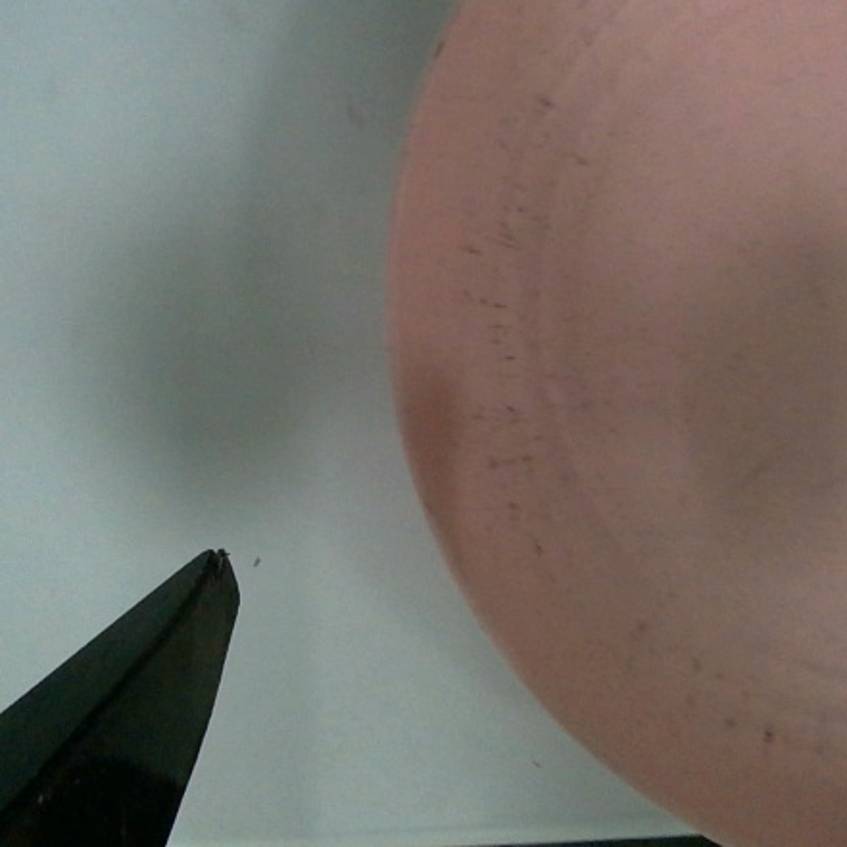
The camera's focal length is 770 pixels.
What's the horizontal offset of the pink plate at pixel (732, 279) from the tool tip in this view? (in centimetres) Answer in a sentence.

The left-right offset of the pink plate at pixel (732, 279) with respect to the end effector is 5.2 cm to the right.

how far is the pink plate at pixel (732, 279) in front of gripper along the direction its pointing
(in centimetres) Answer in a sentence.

In the gripper's forward direction, the gap from the tips to the pink plate at pixel (732, 279) measures 8.2 cm.

